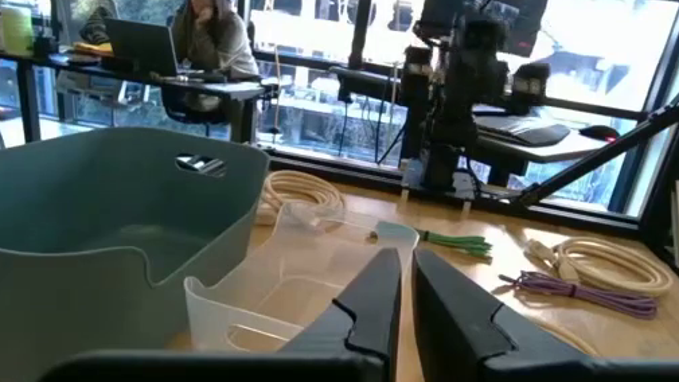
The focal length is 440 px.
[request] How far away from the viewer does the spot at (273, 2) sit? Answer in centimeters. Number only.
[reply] 342.0
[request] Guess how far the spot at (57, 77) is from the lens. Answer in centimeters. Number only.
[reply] 324.7
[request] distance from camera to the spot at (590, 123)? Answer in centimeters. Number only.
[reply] 317.8
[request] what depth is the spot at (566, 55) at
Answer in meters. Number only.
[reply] 3.114
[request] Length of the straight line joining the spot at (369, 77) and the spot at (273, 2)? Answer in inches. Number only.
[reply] 96.1
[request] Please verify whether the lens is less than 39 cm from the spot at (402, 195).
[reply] no
